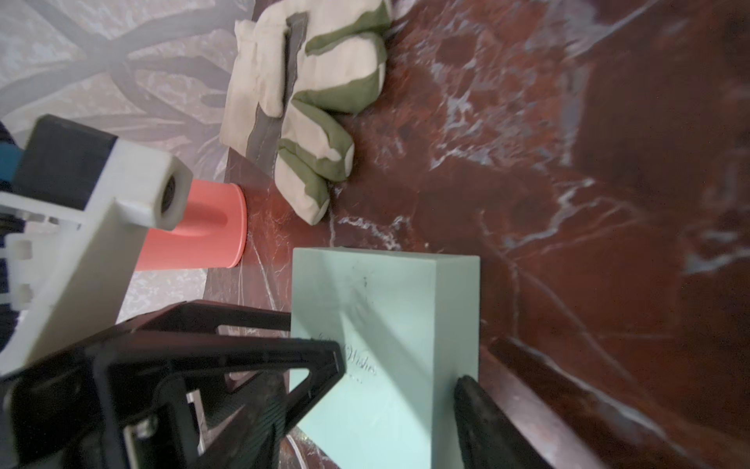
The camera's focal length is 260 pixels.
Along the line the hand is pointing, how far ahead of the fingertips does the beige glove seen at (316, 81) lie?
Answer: 141 mm.
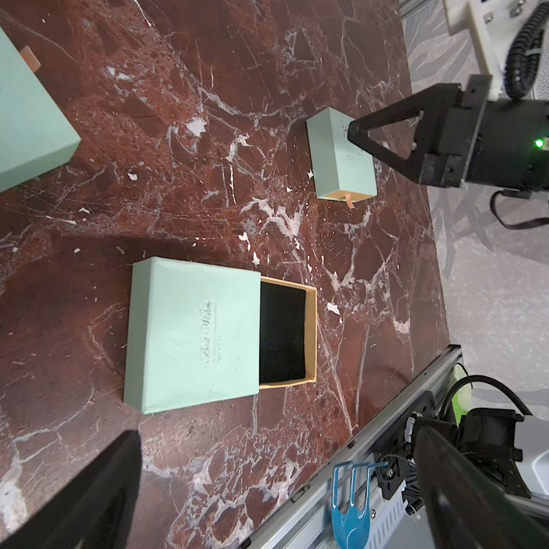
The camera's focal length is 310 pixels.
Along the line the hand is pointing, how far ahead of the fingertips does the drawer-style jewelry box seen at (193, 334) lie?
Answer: 109 mm.
